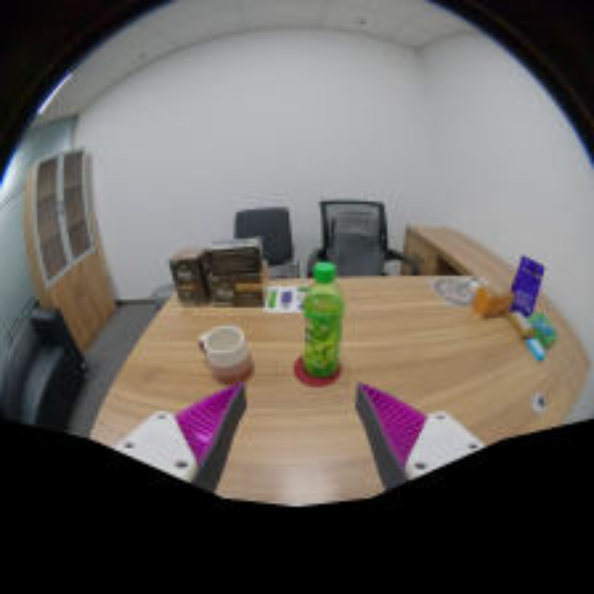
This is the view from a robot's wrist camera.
the green bottle how wide
I need it in centimeters. Digits only.
5.2
Give me the range from the camera to the white cup. I need it in centimeters. Digits only.
35.5
